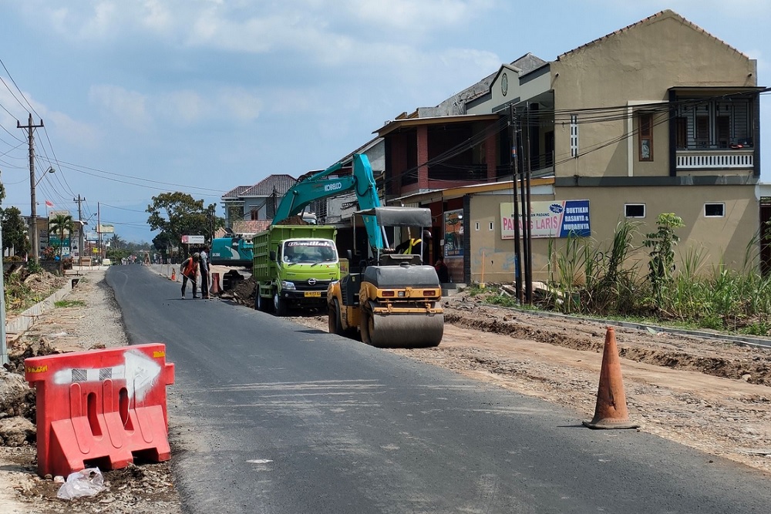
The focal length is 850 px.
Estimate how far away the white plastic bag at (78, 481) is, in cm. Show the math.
Endpoints: (57, 492), (104, 482)
Actual size ≈ 38.4 cm
Size in the image = √((104 − 57)² + (492 − 482)²) = 48 px
Depth = focal length × actual size ÷ size in the image = 850 × 38.4 ÷ 48 = 680.0 cm
